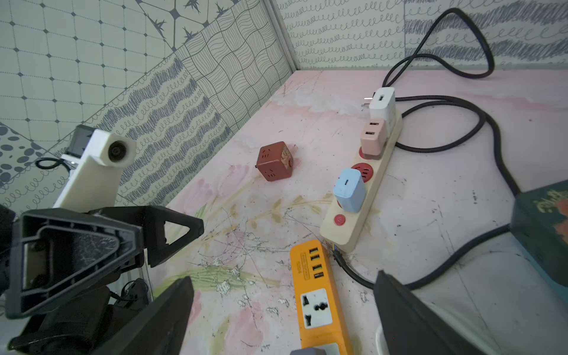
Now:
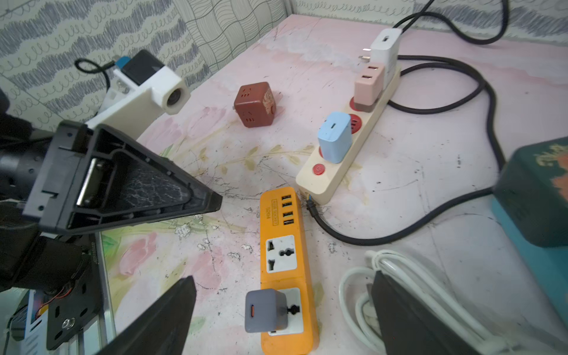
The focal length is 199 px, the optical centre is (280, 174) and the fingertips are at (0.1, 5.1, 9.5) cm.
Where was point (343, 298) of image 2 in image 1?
[381, 350]
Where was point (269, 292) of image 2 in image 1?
[310, 350]
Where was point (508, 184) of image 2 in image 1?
[519, 226]
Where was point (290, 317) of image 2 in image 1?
out of view
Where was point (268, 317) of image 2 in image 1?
out of view
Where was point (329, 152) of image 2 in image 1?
[347, 204]
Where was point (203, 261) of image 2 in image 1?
[244, 318]
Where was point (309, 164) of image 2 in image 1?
[330, 215]
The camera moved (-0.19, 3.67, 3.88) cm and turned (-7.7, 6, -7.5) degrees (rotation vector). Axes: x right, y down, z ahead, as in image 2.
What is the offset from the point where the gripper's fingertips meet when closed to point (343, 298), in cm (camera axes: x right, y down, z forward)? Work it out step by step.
In image 1: (381, 350)
Lens distortion: small, but non-square pixels can throw off triangulation
Depth ~ 19.5 cm
Right of the camera ~ 6.2 cm
Down from the camera ~ 11.4 cm
From the fingertips = (right, down, depth) - fingertips = (6.2, 11.4, 19.5) - (0.1, 5.1, 9.5) = (6.1, 6.3, 10.0) cm
Would the fingertips close on that exact spot? no
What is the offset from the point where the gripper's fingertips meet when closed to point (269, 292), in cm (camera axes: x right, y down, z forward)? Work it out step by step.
In image 1: (310, 350)
Lens distortion: small, but non-square pixels can throw off triangulation
Depth ~ 17.1 cm
Right of the camera ~ -1.0 cm
Down from the camera ~ 9.5 cm
From the fingertips = (right, down, depth) - fingertips = (-1.0, 9.5, 17.1) - (0.1, 5.1, 9.5) = (-1.1, 4.4, 7.6) cm
Would the fingertips close on that exact spot? no
